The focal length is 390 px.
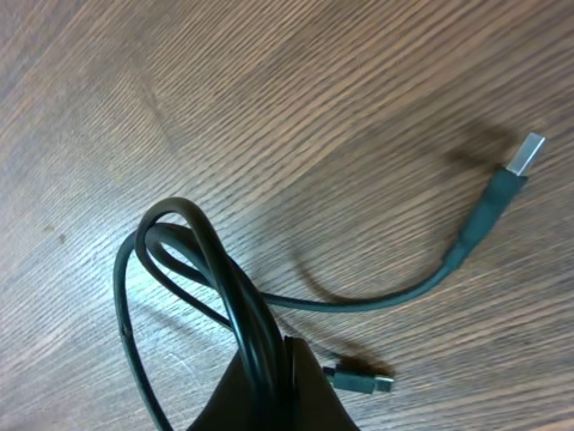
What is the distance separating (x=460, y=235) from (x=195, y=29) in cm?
14.4

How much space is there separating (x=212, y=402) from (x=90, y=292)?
0.184 m

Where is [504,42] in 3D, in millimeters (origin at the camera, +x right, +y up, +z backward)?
(72, 58, -130)

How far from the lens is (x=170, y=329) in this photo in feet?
0.640

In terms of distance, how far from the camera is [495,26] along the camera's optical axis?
0.428ft

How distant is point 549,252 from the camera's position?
129 millimetres

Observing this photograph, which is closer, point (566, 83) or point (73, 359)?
point (566, 83)

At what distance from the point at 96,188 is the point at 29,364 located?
13.2 centimetres

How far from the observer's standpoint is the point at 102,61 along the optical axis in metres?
0.200

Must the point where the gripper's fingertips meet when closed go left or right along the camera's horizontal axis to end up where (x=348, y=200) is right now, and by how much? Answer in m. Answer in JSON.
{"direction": "right", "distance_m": 0.027}

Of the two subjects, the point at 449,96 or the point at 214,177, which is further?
the point at 214,177

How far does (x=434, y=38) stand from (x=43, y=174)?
218 millimetres

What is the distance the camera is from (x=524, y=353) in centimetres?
13.4

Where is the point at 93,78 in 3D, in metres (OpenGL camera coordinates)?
(-0.103, 0.073, -0.203)

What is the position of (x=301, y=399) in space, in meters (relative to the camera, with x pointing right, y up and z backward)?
(0.002, -0.030, -0.064)

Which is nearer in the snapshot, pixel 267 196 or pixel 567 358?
pixel 567 358

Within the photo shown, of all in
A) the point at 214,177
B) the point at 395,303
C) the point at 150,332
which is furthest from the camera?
the point at 150,332

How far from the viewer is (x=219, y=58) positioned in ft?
0.565

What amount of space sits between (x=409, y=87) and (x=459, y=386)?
4.37 inches

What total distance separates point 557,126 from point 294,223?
9.8cm

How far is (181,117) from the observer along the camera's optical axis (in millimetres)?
183

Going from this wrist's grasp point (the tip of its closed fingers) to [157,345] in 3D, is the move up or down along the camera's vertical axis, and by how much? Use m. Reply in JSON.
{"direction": "down", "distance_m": 0.033}

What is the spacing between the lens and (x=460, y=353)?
0.467 ft

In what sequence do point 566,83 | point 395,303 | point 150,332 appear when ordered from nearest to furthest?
1. point 566,83
2. point 395,303
3. point 150,332

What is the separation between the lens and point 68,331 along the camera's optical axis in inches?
8.89

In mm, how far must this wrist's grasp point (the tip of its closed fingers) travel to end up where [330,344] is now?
73

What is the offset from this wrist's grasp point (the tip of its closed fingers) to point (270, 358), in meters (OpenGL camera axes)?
(0.000, 0.008, 0.021)
